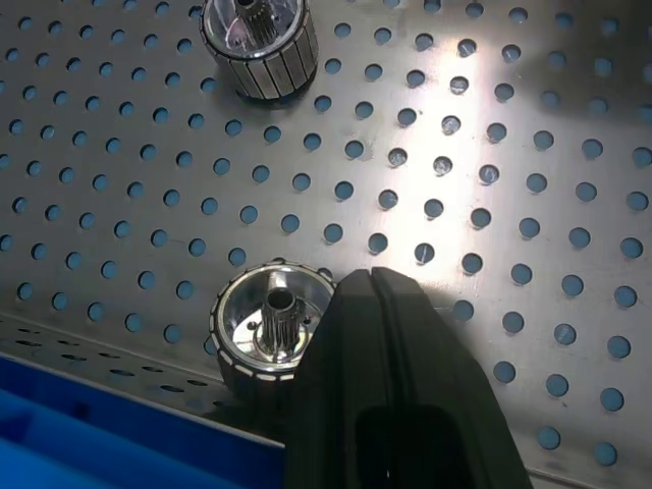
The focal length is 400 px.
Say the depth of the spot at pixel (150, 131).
Around 6.4 in.
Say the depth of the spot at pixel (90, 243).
Around 6.1 in.
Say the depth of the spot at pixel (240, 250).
Around 5.8 in.
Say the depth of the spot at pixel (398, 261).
Around 5.4 in.
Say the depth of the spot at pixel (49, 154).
Around 6.5 in.
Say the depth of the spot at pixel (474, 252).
Around 5.3 in.
